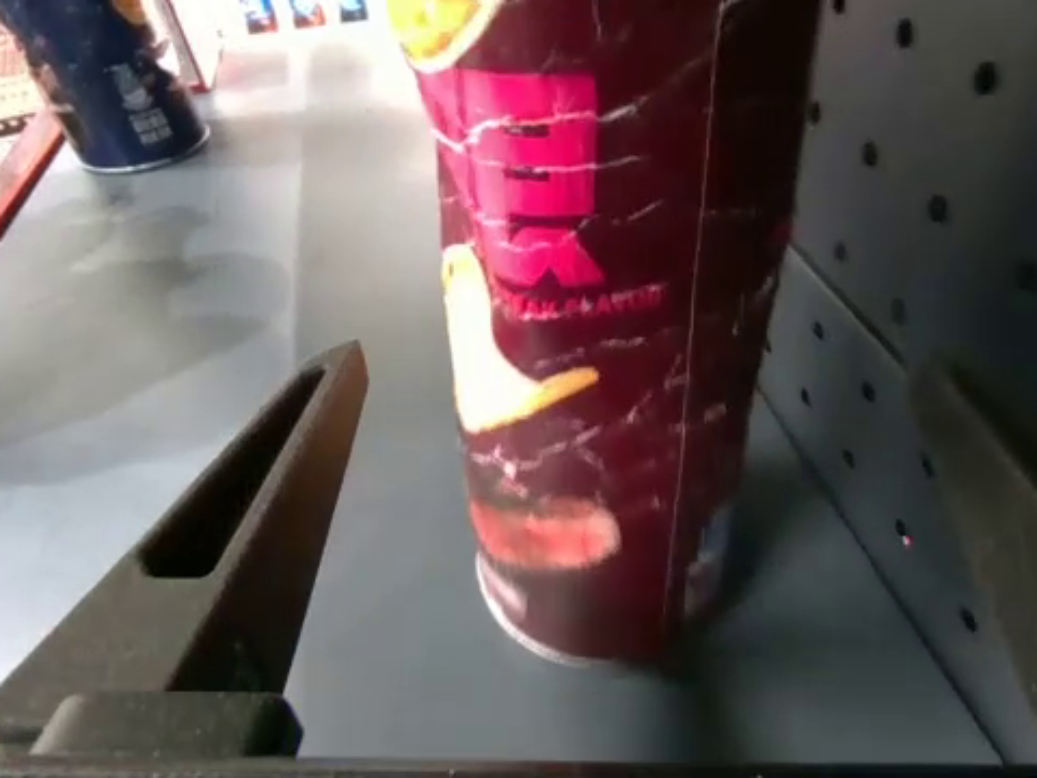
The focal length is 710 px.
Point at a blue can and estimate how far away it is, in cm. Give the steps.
Position in the image: (87, 39)
Endpoints: (48, 100), (156, 42)
Apparent span = √((156 - 48)² + (100 - 42)²) = 123 px
Real span ≈ 6.0 cm
Distance from the camera = focal length × real span / apparent span = 710 × 6.0 / 123 = 34.6 cm
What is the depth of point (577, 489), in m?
0.130
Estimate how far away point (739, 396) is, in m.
0.128
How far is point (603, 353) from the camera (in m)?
0.111
